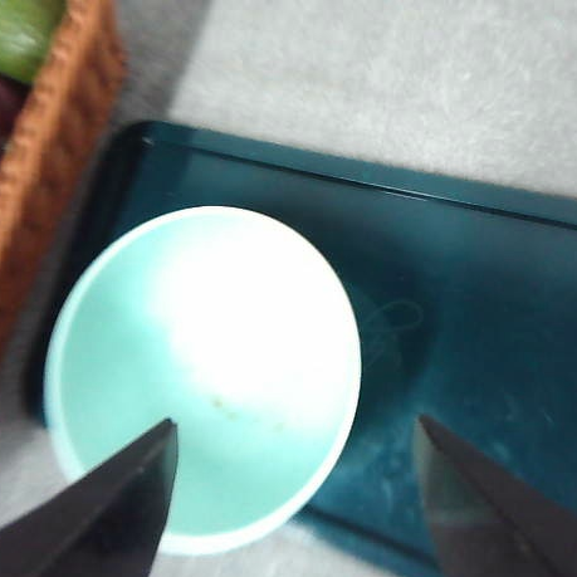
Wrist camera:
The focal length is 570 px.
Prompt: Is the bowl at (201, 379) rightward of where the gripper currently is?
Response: no

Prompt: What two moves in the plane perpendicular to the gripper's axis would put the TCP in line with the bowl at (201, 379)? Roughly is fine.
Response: left by 4 centimetres, down by 6 centimetres

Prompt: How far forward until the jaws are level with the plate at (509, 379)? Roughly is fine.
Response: 10 centimetres

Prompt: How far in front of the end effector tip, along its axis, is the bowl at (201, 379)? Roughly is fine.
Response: 13 centimetres

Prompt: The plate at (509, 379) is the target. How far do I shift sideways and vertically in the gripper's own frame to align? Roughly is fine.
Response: right by 9 centimetres, down by 4 centimetres

